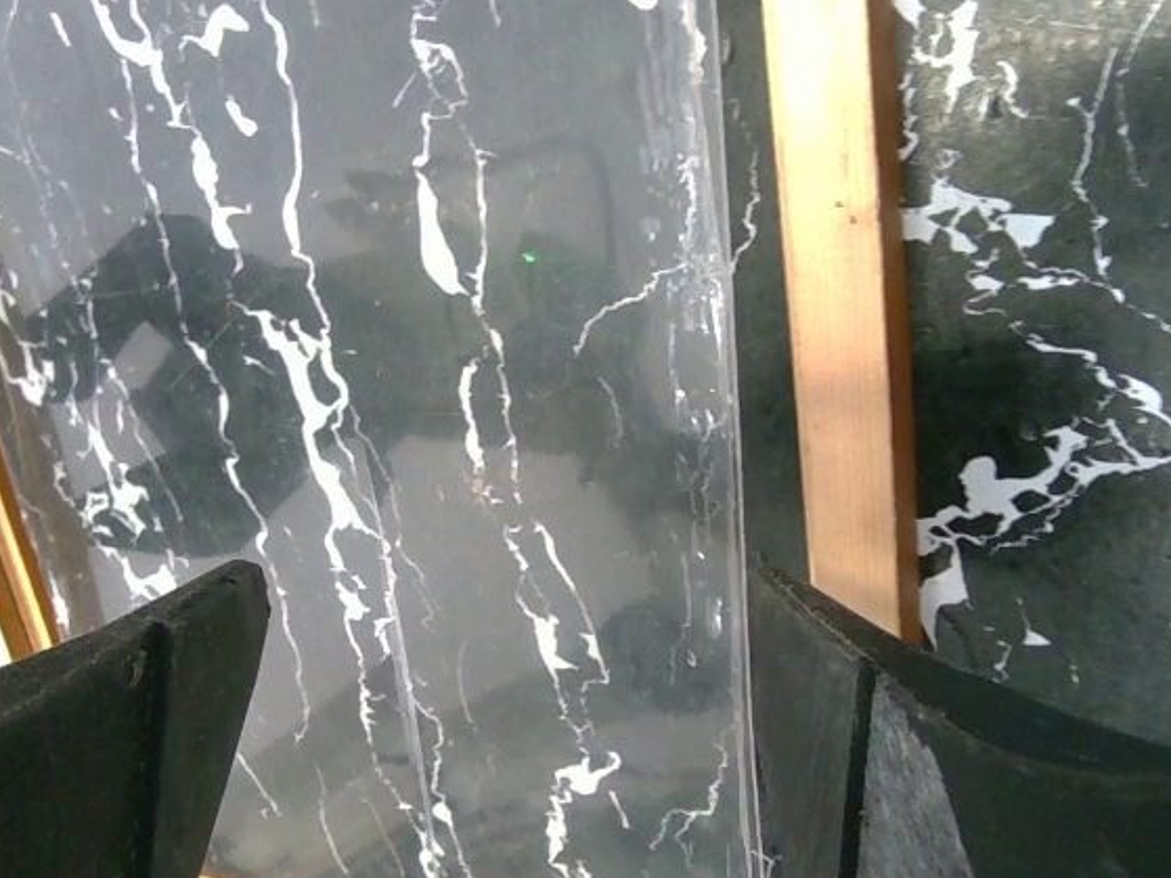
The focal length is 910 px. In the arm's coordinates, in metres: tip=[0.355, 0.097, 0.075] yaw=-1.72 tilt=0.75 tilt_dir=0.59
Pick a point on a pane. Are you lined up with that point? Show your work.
Pane: at (323, 200)
Spot straight below the gripper: (652, 477)
Gap right in the picture: about -0.087 m
Gap up in the picture: about 0.056 m
Picture right, in the arm's axes = (cos(yaw), sin(yaw)) = (cos(-1.72), sin(-1.72)) = (-0.149, -0.989)
Picture up, in the arm's axes = (-sin(yaw), cos(yaw)) = (0.989, -0.149)
Move = gap right * picture right + gap up * picture up = -0.087 * (-0.149, -0.989) + 0.056 * (0.989, -0.149) = (0.068, 0.078) m
Goal = tip + move = (0.355, 0.097) + (0.068, 0.078) = (0.423, 0.175) m
Distance to move = sqrt(0.068^2 + 0.078^2) = 0.103 m
Lined up (within 0.02 m)? 0.103 >= 0.02, so no
